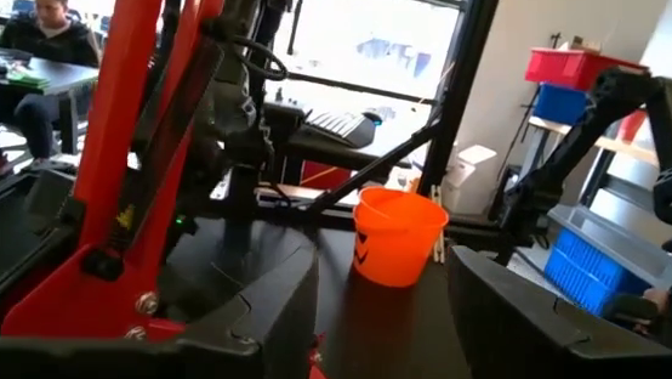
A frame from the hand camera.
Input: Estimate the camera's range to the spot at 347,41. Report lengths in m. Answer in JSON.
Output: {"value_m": 3.112}
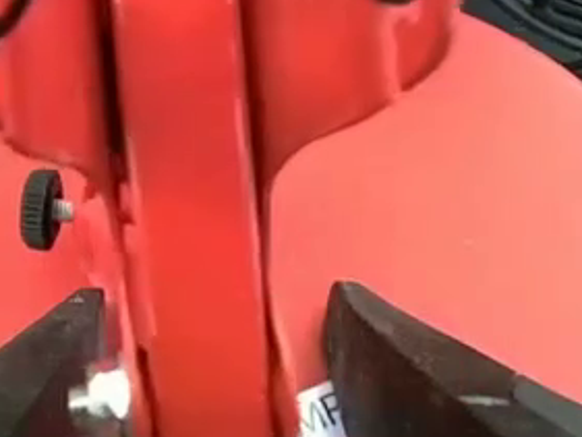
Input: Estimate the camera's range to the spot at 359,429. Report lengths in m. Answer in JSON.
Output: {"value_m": 0.100}
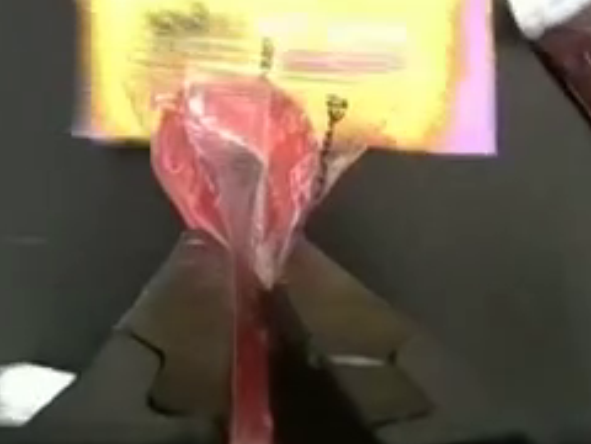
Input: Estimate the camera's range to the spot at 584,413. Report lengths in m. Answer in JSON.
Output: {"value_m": 0.157}
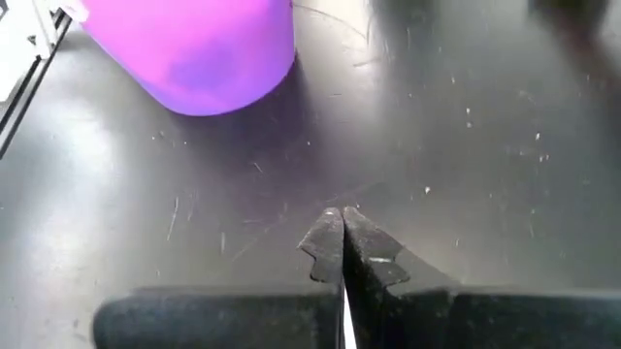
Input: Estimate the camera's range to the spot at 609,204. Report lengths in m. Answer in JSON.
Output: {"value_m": 0.145}
